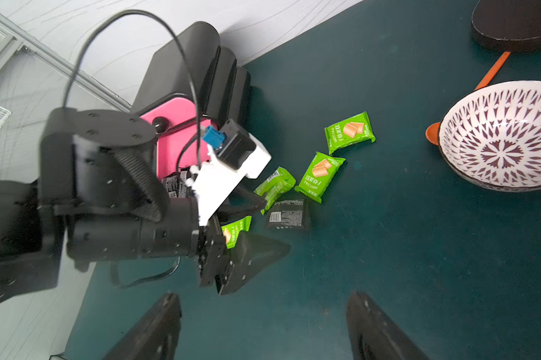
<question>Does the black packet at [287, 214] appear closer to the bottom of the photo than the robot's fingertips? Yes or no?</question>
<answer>no</answer>
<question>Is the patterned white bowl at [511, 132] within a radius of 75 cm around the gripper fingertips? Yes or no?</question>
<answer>yes</answer>
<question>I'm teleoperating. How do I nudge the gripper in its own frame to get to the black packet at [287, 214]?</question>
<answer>4.6 cm to the right, 13.4 cm down, 25.2 cm forward</answer>
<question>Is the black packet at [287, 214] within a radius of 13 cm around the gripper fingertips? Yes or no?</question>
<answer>no</answer>
